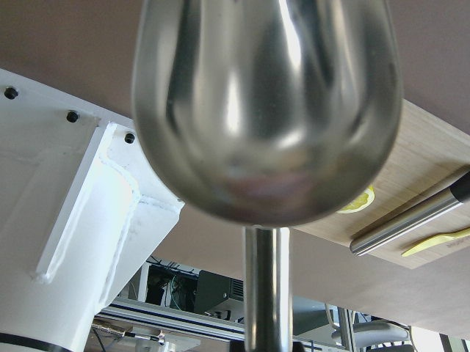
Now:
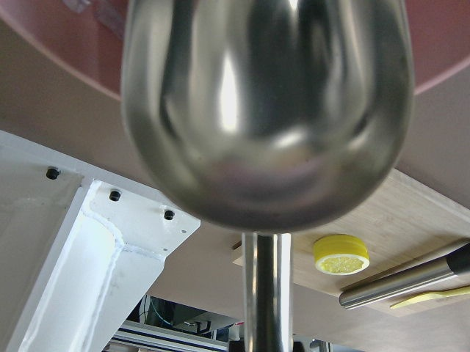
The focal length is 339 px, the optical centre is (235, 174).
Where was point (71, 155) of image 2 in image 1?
[88, 100]
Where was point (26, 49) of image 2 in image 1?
out of view
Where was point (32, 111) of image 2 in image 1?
[52, 54]
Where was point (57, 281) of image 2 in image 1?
[80, 217]
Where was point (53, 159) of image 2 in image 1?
[72, 103]
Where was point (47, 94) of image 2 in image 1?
[64, 35]
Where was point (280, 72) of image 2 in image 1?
moved
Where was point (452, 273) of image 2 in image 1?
[457, 202]
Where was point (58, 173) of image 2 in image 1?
[77, 116]
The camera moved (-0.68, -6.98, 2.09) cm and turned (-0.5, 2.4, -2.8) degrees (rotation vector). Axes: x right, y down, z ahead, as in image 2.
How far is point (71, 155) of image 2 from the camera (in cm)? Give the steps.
Same point in image 1: (88, 100)
Lens distortion: small
With the camera's turn undone = (88, 100) rotated by (0.5, -2.4, 2.8) degrees = (74, 88)
Disparity in y = 88 - 155 = -67 px
Pixels from centre = 88 - 174 = -86 px
Depth = (focal length · move down - pixels from centre · move ahead) / disparity = (339 · (-6.98) - (-86) · 2.09) / (-67) = (-2366.22 - (-179.74)) / (-67) = -2186.48 / (-67) = 32.6 cm
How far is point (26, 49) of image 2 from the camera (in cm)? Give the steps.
Same point in image 1: out of view, so can't triangulate
Estimated depth ≈ 24.0 cm
